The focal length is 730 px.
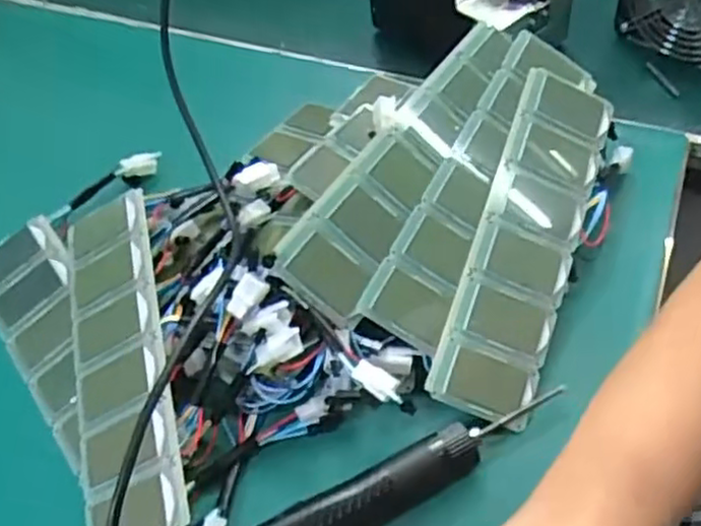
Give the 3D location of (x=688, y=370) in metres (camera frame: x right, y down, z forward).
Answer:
(0.148, 0.047, 0.304)

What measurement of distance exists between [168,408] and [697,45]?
61.9cm

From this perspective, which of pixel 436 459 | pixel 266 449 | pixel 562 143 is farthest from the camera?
pixel 562 143

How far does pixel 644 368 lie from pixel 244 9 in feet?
2.63

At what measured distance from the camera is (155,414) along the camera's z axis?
511 mm

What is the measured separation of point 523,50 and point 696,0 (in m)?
0.23

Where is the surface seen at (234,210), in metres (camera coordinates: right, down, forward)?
(-0.095, -0.043, 0.610)

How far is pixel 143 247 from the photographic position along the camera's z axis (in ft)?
1.95

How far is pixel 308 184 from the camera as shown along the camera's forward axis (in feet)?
1.95

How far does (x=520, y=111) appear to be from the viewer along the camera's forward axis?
1.924 feet

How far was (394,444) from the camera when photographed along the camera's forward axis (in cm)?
52.6

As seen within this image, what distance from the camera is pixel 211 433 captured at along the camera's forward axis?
539 millimetres

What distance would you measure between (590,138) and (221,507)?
406 millimetres

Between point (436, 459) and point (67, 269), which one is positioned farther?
point (67, 269)

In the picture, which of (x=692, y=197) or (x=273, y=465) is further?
(x=692, y=197)

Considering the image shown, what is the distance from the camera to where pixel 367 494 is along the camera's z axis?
1.540 ft

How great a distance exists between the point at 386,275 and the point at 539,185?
0.501ft

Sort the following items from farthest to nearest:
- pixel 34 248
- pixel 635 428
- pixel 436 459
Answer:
pixel 34 248
pixel 436 459
pixel 635 428

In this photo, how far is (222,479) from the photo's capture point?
52.3 centimetres

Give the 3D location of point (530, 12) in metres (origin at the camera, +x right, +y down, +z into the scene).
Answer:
(0.179, -0.249, 0.711)

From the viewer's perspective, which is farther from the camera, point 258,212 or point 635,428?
point 258,212

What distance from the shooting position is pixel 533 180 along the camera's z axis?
1.889ft

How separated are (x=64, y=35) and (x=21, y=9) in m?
0.06
